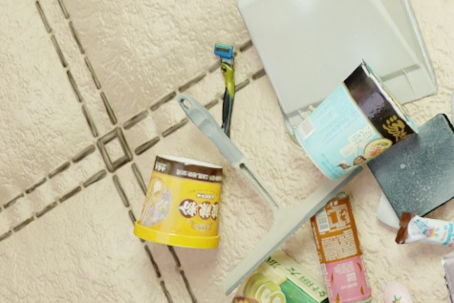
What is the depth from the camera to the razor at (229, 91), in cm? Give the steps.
Edge pixels: (225, 44), (225, 135)
Physical span across the view ≈ 12.5 cm
Span in the image = 135 - 44 = 91 px
Focal length ≈ 880 px
Depth = focal length * physical span / span in the image = 880 * 12.5 / 91 = 120.9 cm
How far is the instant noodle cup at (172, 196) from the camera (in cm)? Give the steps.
Edge pixels: (176, 156), (176, 246)
Physical span across the view ≈ 12.5 cm
Span in the image = 246 - 156 = 90 px
Depth = focal length * physical span / span in the image = 880 * 12.5 / 90 = 122.2 cm
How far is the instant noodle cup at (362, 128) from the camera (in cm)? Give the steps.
Edge pixels: (310, 158), (391, 95)
Physical span across the view ≈ 12.3 cm
Span in the image = sqrt((391 - 310)^2 + (158 - 95)^2) = 103 px
Depth = focal length * physical span / span in the image = 880 * 12.3 / 103 = 105.1 cm
